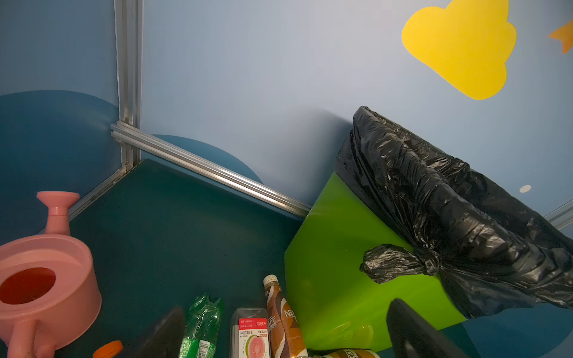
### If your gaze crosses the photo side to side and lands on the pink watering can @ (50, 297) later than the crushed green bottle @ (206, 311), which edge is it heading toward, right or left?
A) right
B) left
B

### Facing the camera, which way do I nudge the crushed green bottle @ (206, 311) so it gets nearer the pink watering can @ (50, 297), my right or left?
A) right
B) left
A

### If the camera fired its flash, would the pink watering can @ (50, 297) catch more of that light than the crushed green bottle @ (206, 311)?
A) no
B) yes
B

